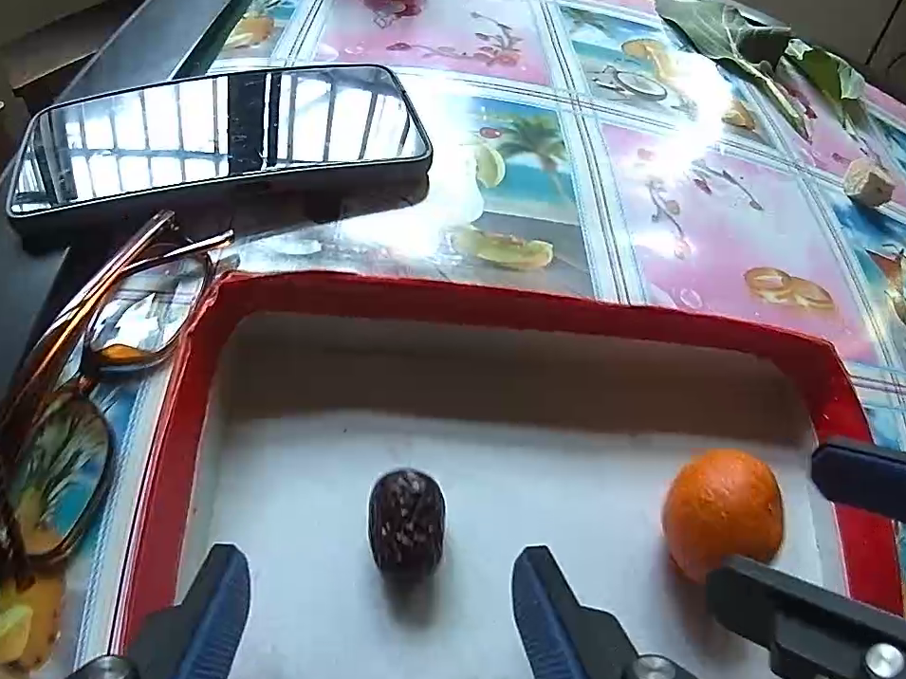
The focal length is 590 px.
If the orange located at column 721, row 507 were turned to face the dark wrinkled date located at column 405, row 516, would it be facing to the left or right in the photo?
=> left
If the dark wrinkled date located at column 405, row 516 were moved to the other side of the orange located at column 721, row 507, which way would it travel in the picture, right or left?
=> right
